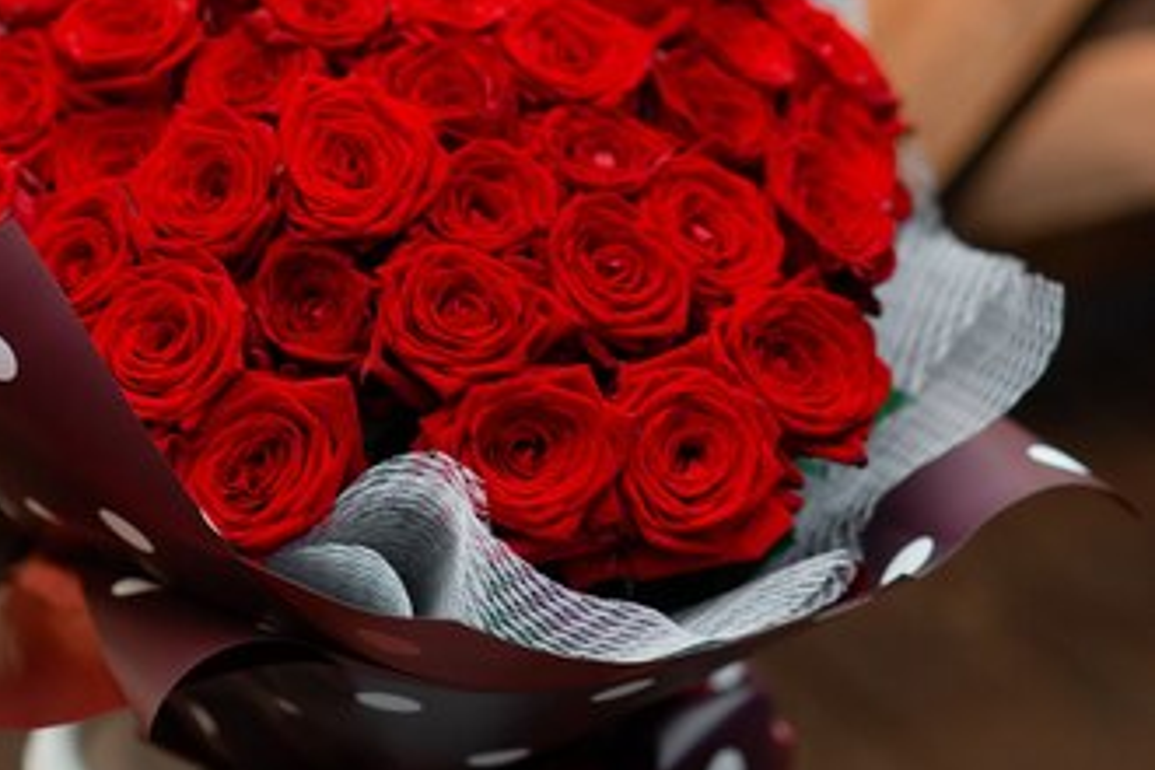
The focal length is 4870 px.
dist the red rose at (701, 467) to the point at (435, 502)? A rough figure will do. roughly 0.1 meters
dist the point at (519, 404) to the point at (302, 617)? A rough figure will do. roughly 0.1 meters
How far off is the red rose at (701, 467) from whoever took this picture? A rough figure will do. It's roughly 1.6 meters from the lens.
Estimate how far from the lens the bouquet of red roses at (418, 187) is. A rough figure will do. 1.6 meters from the camera.
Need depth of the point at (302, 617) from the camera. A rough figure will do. It's 1.5 meters away.
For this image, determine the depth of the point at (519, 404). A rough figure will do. The depth is 1.6 meters.
